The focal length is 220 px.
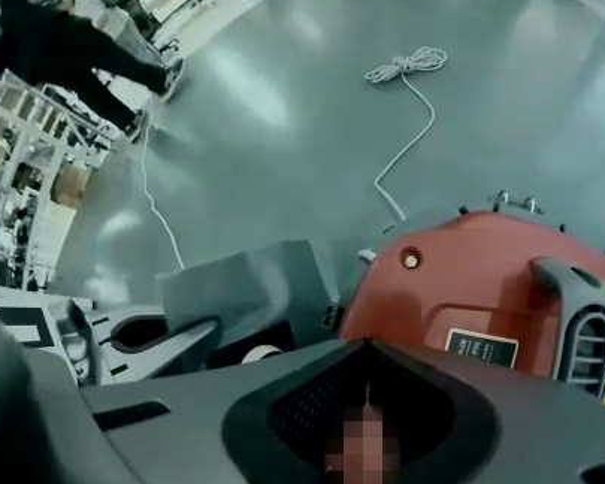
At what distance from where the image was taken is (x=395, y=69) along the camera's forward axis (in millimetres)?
578

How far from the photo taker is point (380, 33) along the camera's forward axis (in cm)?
67.7

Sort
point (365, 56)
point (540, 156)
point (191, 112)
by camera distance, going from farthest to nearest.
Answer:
point (191, 112)
point (365, 56)
point (540, 156)

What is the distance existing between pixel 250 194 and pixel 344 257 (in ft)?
1.234

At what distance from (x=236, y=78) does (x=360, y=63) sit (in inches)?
24.66

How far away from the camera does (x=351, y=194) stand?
578mm

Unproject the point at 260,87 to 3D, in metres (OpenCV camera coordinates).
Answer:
(-0.208, -0.644, 0.867)

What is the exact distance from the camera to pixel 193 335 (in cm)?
18.5

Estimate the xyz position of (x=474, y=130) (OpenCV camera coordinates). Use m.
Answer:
(0.452, -0.309, 0.455)

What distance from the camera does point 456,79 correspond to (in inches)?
19.79

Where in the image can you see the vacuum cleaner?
(513, 305)

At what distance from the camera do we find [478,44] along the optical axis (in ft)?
1.583

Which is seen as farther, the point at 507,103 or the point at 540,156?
the point at 507,103

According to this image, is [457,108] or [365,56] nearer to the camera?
[457,108]

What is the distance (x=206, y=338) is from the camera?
189 millimetres

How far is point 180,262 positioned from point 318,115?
708 millimetres

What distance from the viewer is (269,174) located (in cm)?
71.8

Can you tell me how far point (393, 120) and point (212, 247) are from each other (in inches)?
27.29
